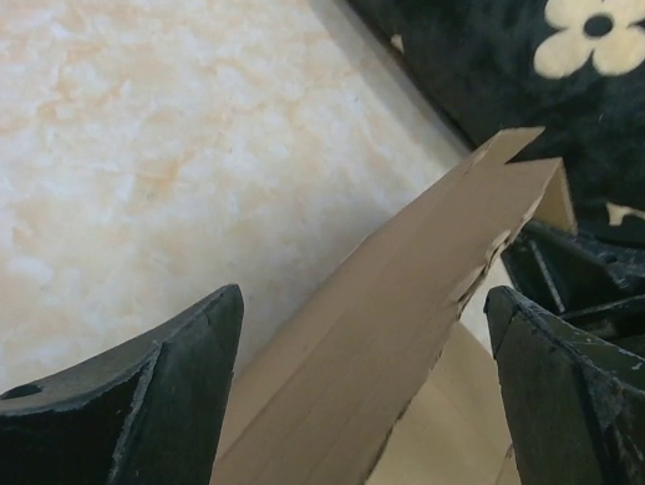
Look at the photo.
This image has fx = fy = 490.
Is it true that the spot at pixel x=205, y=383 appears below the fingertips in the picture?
Yes.
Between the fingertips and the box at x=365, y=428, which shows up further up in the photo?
The fingertips.
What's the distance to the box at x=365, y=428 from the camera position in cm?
15.7 cm.
